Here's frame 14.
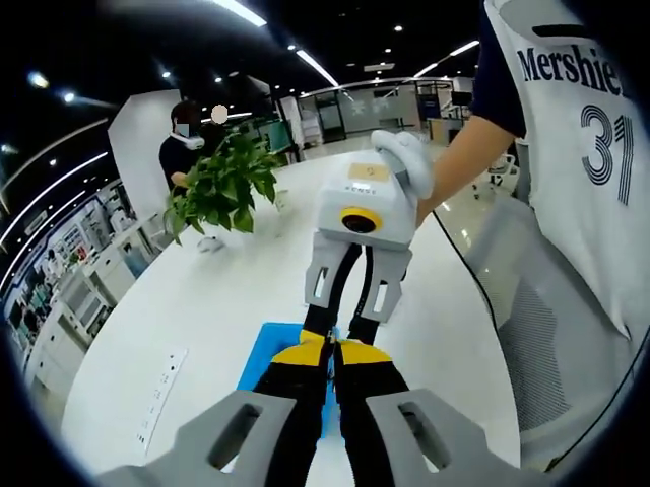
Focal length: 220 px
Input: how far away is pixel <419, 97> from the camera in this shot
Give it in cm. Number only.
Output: 464.0
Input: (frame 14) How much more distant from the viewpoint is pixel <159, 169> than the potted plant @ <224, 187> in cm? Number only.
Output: 172.8
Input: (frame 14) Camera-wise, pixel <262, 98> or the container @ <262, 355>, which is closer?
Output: container @ <262, 355>
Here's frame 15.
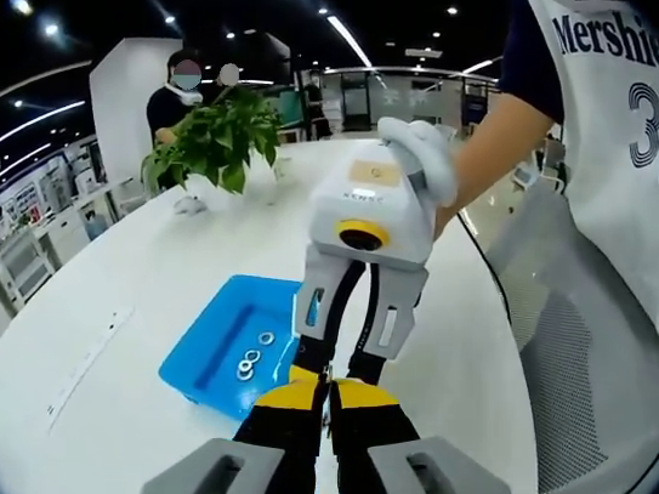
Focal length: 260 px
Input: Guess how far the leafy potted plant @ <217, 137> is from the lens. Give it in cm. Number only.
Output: 49.1
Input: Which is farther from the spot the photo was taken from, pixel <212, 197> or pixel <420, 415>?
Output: pixel <212, 197>
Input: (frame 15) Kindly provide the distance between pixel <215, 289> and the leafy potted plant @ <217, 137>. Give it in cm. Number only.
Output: 33.5
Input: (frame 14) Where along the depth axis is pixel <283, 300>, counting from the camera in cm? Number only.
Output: 42.7
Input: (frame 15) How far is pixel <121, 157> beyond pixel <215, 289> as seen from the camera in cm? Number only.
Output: 180.8
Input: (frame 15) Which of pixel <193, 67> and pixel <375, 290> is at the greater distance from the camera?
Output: pixel <193, 67>
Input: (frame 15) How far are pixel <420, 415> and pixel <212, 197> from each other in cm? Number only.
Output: 83.3
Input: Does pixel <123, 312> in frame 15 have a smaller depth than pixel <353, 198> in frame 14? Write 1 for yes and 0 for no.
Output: 0
